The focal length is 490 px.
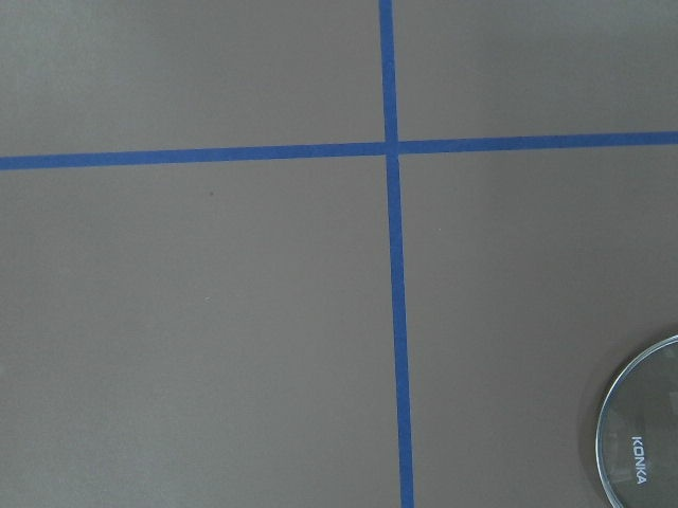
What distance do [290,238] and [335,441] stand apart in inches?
6.37

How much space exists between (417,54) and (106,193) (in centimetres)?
26.3

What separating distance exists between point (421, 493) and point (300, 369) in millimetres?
135

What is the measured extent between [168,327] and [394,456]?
202 mm

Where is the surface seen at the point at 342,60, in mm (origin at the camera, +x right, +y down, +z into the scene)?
(3, -151, 379)

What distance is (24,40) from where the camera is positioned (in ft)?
1.234

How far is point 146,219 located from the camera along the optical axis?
0.379 m

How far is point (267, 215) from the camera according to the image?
1.245 feet

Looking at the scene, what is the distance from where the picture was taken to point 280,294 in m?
0.380

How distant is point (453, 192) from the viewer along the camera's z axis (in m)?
0.381

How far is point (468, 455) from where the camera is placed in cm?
38.3

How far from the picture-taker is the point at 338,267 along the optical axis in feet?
1.249

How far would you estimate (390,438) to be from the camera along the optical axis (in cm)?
38.2

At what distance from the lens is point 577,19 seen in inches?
15.00

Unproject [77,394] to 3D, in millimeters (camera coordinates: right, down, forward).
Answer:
(-202, 107, 379)

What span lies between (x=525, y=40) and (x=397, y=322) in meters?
0.240

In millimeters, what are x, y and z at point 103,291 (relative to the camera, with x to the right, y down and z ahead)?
(-182, 27, 379)

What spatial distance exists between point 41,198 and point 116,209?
58mm
